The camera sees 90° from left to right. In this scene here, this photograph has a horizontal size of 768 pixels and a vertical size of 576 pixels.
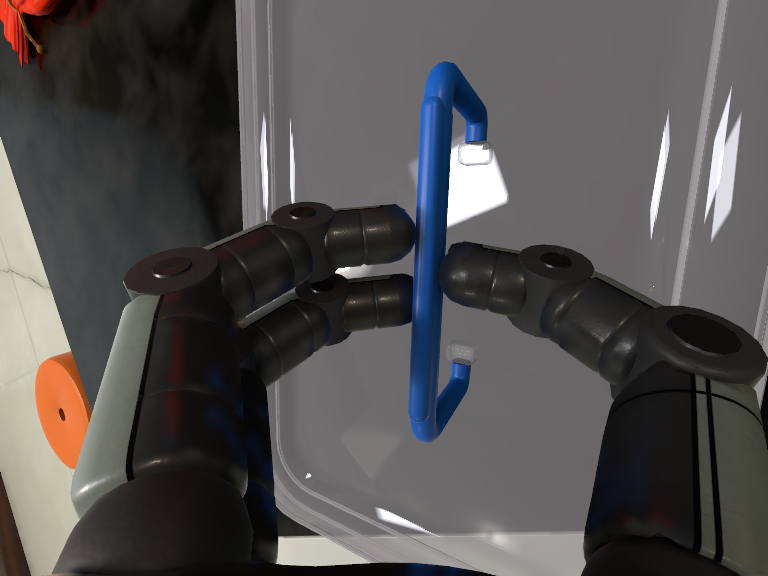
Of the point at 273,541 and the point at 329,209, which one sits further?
the point at 329,209

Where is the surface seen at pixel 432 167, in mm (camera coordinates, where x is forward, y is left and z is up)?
(102, -13, 32)

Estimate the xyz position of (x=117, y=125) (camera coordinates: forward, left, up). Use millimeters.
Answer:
(289, 199, 121)

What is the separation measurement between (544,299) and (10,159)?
52.2cm

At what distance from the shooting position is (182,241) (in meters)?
0.269

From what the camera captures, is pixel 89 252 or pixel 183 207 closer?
pixel 183 207

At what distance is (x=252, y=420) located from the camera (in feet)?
0.255

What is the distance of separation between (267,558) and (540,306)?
78 mm

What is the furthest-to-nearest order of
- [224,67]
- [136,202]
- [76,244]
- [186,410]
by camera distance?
1. [76,244]
2. [136,202]
3. [224,67]
4. [186,410]

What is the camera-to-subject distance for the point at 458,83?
0.109 metres

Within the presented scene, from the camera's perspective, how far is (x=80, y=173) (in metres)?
0.324

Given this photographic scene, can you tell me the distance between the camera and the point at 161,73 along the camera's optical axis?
10.09 inches

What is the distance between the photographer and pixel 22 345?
1.529 metres

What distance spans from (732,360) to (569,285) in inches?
1.25

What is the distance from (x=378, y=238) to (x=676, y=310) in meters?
0.067

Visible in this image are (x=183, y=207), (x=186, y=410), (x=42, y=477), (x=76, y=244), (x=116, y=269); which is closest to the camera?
(x=186, y=410)

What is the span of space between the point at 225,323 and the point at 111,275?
0.321 m

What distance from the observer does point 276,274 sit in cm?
8.8

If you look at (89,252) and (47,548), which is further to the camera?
(47,548)

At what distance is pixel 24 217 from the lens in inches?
53.62

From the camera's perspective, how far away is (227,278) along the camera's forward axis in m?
0.080

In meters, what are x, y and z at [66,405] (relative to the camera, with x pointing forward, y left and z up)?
(0.764, 0.626, -0.232)

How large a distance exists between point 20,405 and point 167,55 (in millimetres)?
2059
